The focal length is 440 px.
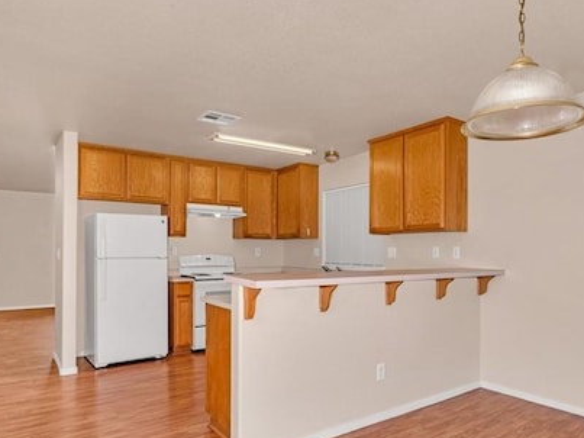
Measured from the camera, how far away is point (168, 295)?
17.8 ft

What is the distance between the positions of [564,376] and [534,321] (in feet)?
1.57

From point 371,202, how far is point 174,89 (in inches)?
88.2

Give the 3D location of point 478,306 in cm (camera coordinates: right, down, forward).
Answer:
(174, 81, 385)

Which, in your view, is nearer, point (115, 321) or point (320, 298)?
point (320, 298)

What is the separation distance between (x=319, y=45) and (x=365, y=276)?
148cm

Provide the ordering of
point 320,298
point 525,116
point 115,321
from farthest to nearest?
point 115,321 > point 320,298 > point 525,116

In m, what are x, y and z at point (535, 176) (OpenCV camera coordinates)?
(2.02, -0.35, 3.49)

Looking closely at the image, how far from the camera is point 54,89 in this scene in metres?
3.54

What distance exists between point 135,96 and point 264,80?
1.09m

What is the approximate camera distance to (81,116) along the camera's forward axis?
13.9ft

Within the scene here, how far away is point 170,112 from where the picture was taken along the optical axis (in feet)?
13.2

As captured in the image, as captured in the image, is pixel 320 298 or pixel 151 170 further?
pixel 151 170

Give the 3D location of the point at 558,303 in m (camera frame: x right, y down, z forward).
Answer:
(2.13, 0.68, 3.26)

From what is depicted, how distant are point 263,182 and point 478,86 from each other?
12.1ft

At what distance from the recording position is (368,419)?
300cm

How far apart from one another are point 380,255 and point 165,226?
8.21 ft

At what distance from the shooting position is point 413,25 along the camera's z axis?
241 cm

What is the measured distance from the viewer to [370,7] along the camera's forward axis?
226 cm

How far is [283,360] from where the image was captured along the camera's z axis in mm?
2664

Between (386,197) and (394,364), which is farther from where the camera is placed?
(386,197)

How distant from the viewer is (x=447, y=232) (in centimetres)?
419

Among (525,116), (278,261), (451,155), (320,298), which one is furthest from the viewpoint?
(278,261)
